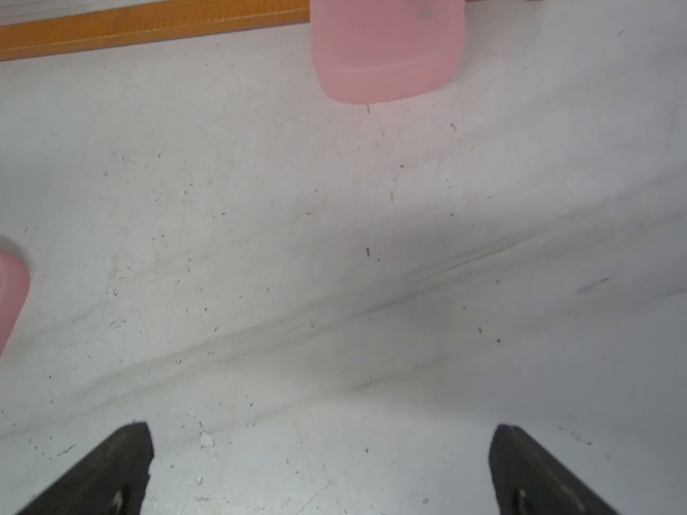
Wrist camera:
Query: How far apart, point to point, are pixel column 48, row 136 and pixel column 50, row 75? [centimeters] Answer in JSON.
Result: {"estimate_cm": 5.2}
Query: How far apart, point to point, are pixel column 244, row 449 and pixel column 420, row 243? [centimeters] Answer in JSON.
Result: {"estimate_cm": 13.7}
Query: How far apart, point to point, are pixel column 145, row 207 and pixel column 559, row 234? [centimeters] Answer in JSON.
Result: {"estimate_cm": 24.1}
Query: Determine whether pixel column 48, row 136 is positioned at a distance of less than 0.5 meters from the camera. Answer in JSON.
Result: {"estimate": true}
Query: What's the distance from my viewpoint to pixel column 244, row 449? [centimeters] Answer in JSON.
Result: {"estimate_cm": 18.8}
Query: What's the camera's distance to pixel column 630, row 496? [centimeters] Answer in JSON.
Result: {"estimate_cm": 16.2}
